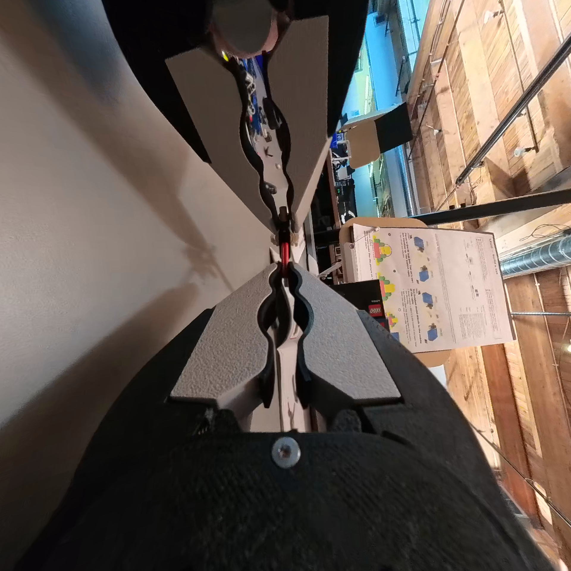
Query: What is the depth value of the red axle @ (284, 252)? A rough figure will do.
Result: 0.15 metres.
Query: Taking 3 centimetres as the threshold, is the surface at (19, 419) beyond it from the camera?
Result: Yes.
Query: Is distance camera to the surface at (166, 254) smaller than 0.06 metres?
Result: No.
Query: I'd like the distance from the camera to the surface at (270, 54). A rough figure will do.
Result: 0.09 metres.
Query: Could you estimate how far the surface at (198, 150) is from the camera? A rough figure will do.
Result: 0.12 metres.
